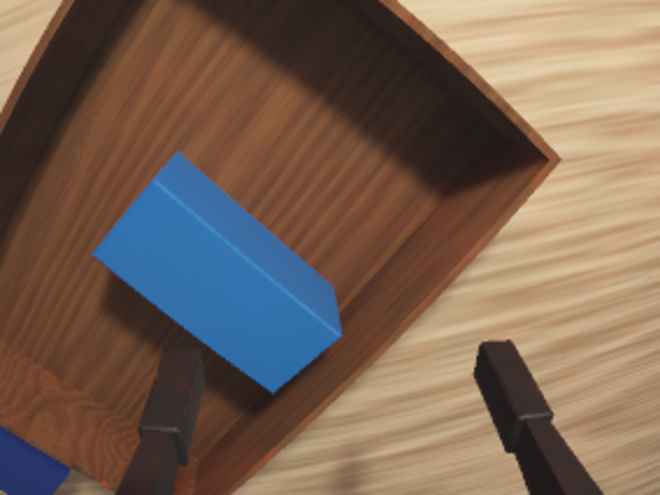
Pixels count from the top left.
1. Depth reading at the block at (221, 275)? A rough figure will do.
18 cm
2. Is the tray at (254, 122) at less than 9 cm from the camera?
No
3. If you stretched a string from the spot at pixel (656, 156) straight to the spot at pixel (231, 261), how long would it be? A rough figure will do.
20 cm
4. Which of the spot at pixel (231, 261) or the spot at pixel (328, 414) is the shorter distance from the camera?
The spot at pixel (231, 261)
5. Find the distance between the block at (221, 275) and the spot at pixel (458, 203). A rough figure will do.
10 cm
